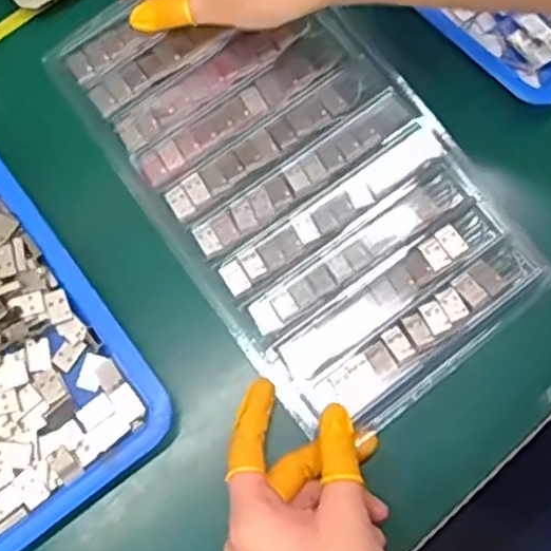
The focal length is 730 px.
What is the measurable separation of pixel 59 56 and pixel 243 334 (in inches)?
8.28

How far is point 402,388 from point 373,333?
3.4 cm

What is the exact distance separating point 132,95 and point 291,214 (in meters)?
0.125

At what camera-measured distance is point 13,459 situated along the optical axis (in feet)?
1.247

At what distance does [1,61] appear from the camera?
1.481 feet

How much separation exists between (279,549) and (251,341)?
115mm

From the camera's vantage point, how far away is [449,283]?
413 millimetres

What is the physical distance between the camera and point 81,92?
1.453ft

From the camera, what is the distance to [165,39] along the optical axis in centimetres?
44.9

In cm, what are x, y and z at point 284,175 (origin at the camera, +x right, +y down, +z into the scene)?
(0.5, -6.0, 42.8)

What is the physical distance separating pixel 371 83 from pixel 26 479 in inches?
11.60

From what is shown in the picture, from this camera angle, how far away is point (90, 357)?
40.2 centimetres

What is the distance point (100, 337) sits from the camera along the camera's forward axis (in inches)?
15.46

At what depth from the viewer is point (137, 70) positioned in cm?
44.6

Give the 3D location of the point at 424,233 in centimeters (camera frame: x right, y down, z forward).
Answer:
(8.6, -2.5, 42.0)

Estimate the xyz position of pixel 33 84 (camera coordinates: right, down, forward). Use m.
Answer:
(-0.152, -0.120, 0.448)

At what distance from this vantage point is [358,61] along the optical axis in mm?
442

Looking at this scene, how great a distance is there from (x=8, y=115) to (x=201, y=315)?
17.6 centimetres
